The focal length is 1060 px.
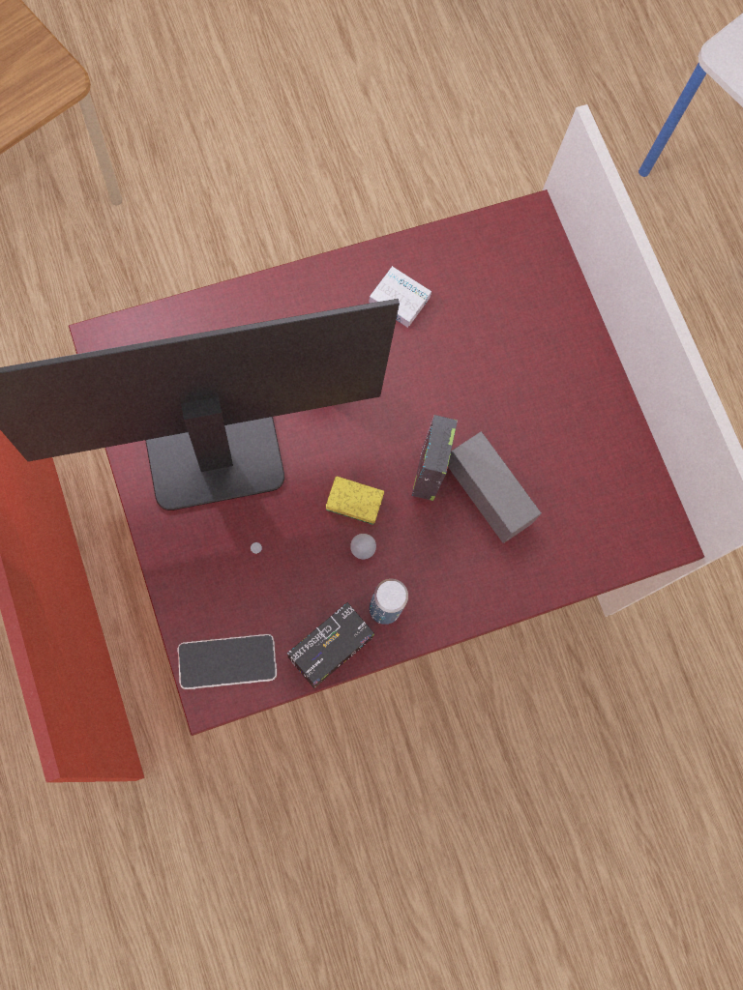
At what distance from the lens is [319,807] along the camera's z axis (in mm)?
2269

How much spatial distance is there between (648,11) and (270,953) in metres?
2.548

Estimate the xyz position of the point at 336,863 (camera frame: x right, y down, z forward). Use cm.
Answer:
(-7.5, 78.4, 224.1)

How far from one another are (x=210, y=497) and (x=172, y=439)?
0.122 meters

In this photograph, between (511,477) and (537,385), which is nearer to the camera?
(511,477)

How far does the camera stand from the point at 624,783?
232.3cm

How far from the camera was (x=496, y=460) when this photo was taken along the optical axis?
1.752 metres

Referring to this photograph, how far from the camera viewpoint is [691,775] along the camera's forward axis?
2337 mm

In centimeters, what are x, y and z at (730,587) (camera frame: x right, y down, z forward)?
(83.6, 21.5, 245.5)

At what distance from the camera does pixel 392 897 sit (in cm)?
223.1

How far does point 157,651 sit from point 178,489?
0.679 meters

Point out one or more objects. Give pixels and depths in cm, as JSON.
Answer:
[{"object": "ball", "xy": [363, 546], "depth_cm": 173.5}, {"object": "sponge", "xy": [354, 500], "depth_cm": 177.1}]

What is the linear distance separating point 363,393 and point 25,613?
61.4 centimetres

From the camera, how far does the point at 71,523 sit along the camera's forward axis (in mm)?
2384

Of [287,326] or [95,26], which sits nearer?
[287,326]

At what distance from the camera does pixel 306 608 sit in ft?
5.724

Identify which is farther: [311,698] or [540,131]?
[540,131]

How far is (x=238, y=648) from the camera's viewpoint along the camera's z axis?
1.713m
